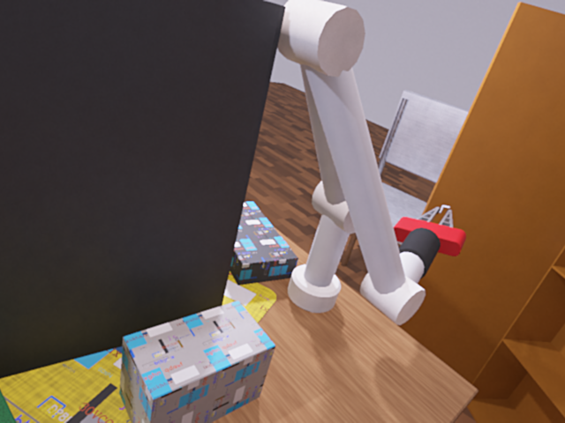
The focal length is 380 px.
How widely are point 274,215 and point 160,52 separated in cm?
188.3

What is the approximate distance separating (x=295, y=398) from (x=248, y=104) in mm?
294

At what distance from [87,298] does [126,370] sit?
74mm

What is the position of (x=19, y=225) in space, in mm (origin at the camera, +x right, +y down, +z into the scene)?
(-191, 10, 285)

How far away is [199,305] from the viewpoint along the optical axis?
16.85 inches

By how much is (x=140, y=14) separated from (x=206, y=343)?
0.847 ft

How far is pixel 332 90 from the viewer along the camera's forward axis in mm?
328

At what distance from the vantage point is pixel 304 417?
375 mm

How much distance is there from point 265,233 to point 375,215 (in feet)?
0.774

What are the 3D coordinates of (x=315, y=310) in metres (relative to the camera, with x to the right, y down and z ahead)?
(0.045, 0.132, 0.507)

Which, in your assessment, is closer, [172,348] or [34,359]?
[172,348]

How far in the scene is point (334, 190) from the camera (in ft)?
1.415

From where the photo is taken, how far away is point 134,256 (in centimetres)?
35.1

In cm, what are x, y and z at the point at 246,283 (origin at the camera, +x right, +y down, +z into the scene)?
(-4.9, 9.9, 52.9)

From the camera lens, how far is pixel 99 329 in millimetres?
371

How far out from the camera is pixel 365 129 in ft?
1.162

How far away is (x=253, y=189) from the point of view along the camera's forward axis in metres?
2.386

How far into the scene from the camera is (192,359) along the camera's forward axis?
315 millimetres

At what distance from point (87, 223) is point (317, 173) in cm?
266.6
